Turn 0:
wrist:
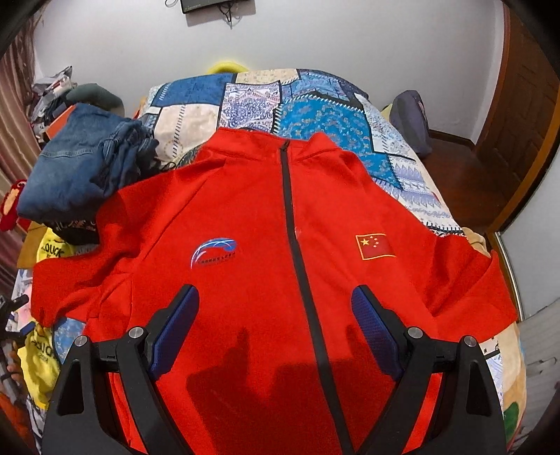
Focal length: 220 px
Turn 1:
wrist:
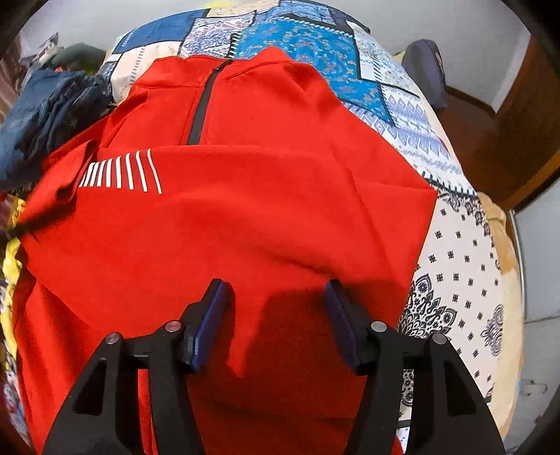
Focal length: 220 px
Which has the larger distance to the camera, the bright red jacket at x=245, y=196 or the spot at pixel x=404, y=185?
The spot at pixel x=404, y=185.
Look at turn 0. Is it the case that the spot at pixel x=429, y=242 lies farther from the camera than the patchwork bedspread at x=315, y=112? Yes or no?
No.
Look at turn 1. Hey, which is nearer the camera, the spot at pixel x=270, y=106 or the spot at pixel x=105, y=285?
The spot at pixel x=105, y=285.
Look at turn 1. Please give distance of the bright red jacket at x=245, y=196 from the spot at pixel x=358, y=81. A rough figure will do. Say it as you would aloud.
Thirty centimetres.
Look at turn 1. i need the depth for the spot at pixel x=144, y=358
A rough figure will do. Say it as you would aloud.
Six centimetres.
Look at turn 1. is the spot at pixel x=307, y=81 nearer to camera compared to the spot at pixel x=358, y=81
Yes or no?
Yes.
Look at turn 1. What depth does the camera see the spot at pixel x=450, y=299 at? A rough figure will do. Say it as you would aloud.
Twelve centimetres.
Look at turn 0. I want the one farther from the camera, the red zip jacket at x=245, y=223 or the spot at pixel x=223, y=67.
The spot at pixel x=223, y=67.
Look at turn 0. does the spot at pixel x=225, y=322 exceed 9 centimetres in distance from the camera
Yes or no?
Yes.
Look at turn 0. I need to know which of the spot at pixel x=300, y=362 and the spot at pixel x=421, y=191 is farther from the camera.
The spot at pixel x=421, y=191.
